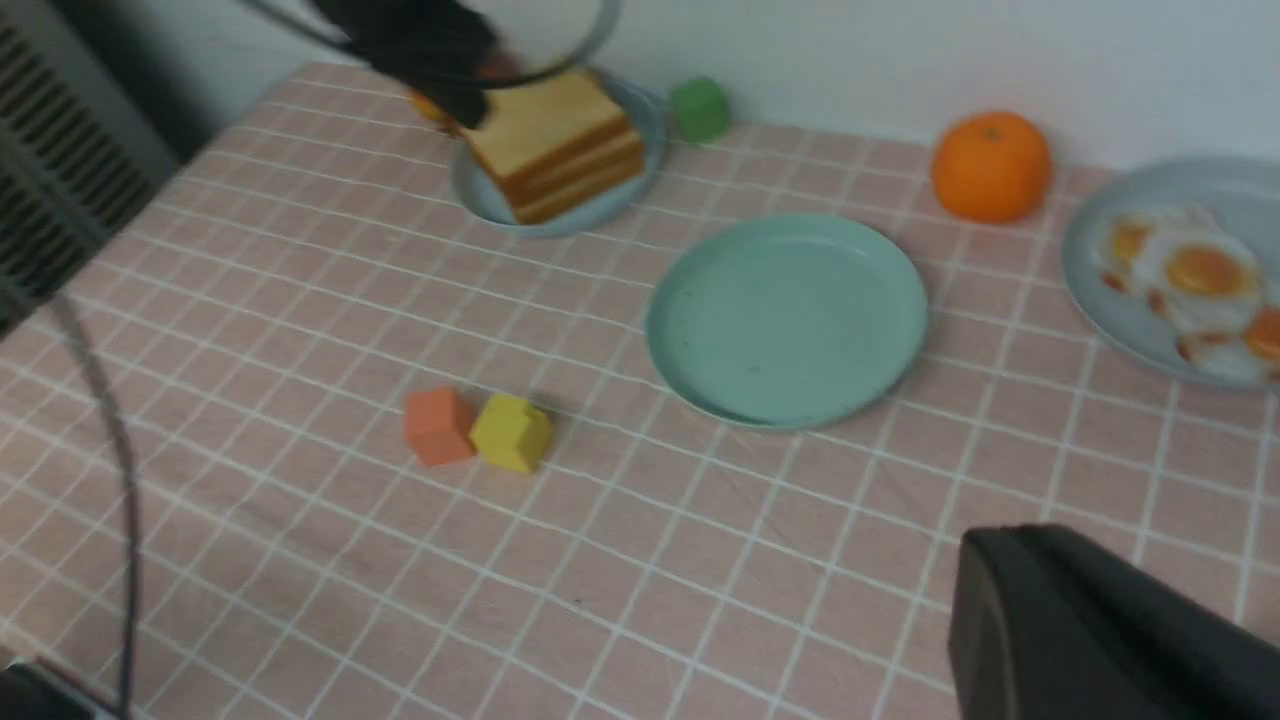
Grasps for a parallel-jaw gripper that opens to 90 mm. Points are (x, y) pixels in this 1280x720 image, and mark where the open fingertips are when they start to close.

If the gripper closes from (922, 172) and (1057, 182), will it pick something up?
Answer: Yes

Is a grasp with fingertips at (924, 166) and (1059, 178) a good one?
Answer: Yes

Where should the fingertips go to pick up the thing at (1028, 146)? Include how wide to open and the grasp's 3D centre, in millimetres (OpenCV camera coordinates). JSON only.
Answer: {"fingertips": [[921, 171], [1060, 174]], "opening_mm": 90, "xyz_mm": [228, -140, 628]}

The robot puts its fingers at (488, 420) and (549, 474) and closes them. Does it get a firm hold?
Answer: Yes

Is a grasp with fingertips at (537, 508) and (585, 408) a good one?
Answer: No

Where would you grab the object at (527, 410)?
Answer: [[493, 493], [550, 399]]

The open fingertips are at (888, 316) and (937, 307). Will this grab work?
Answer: Yes

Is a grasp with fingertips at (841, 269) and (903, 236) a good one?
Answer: Yes

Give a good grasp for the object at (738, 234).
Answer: [[883, 307], [938, 299]]

